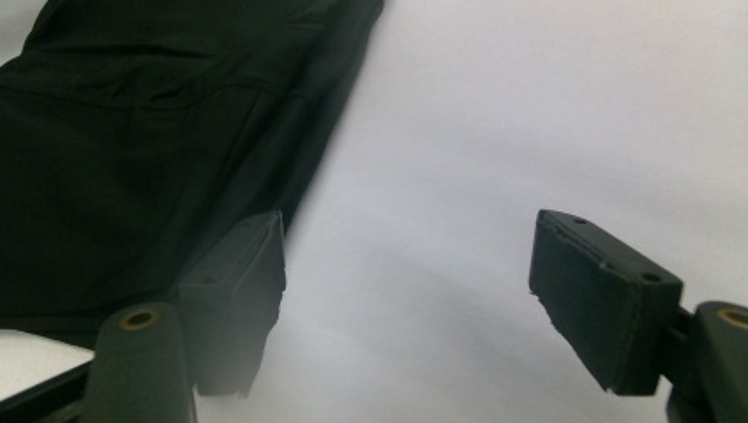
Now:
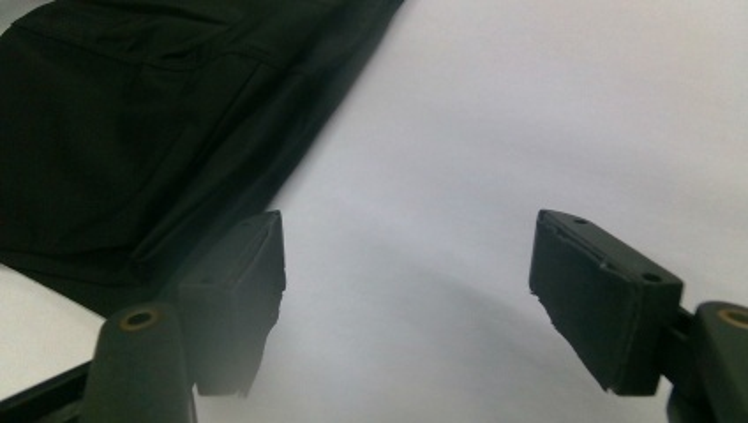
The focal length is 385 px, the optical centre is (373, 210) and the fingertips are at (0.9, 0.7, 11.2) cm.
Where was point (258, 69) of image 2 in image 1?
[259, 98]
